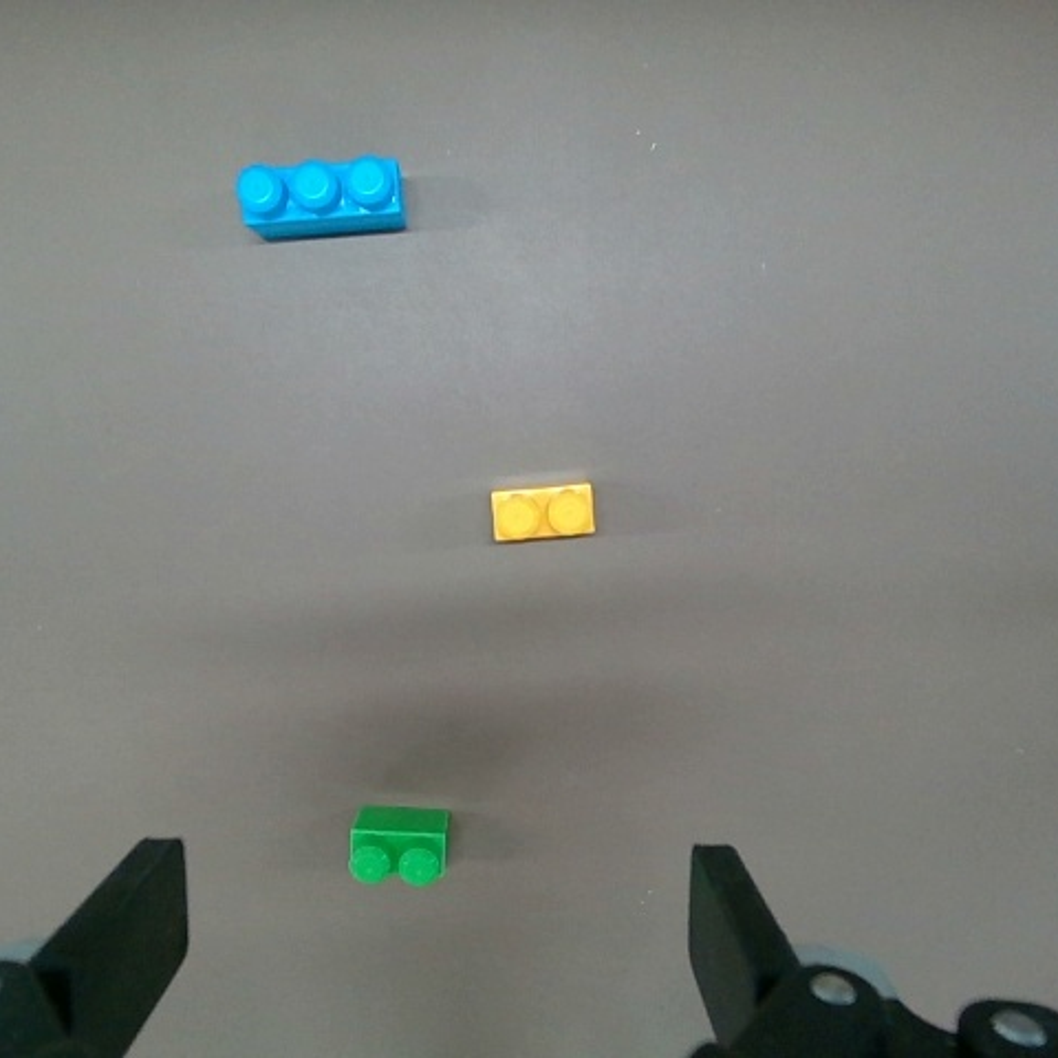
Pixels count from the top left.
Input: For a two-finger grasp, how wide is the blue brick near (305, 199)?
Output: 4.6 centimeters
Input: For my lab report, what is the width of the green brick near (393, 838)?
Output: 4.2 centimeters
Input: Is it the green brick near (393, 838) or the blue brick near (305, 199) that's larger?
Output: the blue brick
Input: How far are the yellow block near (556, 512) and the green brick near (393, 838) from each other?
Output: 23.9 centimeters
